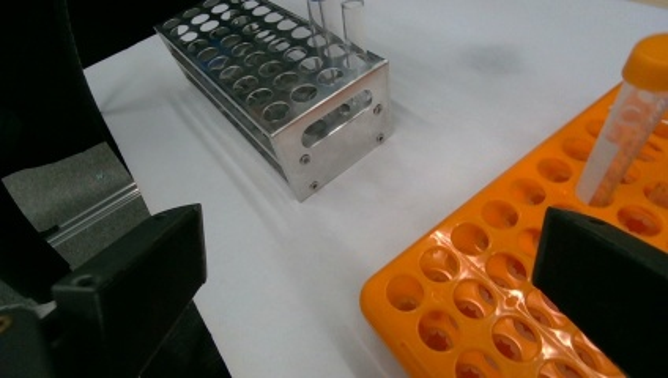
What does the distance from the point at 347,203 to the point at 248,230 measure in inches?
3.15

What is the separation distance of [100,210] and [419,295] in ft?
4.622

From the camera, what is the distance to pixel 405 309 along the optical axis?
0.545 ft

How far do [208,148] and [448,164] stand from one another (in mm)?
222

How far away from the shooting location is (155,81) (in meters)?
0.428

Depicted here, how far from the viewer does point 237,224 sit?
272 mm

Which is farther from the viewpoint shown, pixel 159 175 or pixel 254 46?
pixel 159 175

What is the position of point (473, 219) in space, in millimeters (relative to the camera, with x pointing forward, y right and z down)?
(183, 75, 17)

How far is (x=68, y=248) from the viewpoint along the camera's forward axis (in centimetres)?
116.8

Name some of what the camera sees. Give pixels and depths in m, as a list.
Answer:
- orange-capped tube [630, 118]: 0.135 m

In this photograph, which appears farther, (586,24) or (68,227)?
(68,227)

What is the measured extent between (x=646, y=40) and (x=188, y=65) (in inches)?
13.40

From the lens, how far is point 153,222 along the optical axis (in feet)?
0.258

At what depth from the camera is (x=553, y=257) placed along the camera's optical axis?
0.083m

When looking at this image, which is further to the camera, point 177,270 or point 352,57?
point 352,57

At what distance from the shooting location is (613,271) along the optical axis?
6.8 cm

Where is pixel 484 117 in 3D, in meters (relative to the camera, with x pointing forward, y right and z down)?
(0.292, 0.129, -0.061)

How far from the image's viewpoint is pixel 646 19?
32.9 cm
